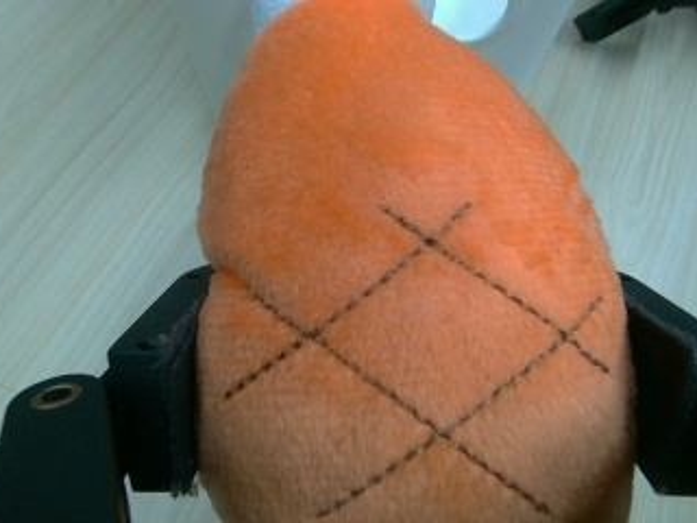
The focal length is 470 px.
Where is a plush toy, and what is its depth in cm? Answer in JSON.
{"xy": [414, 365], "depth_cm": 6.3}
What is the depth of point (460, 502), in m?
0.06
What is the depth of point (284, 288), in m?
0.07
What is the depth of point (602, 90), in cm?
30.0
